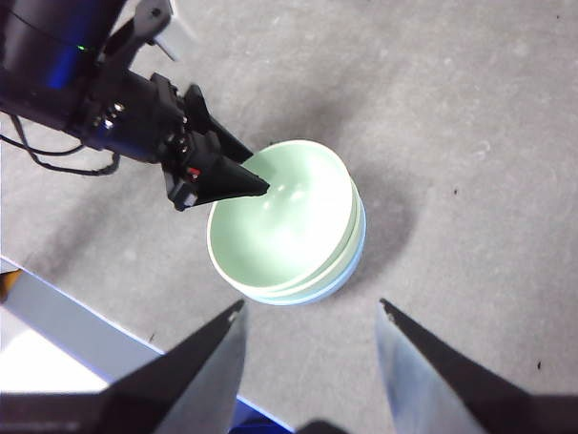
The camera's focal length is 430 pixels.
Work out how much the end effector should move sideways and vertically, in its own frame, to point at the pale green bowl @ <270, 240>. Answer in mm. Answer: Move the gripper 40 millimeters left and 89 millimeters down.
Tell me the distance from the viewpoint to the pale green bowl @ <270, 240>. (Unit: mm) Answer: Maybe 412 millimeters.
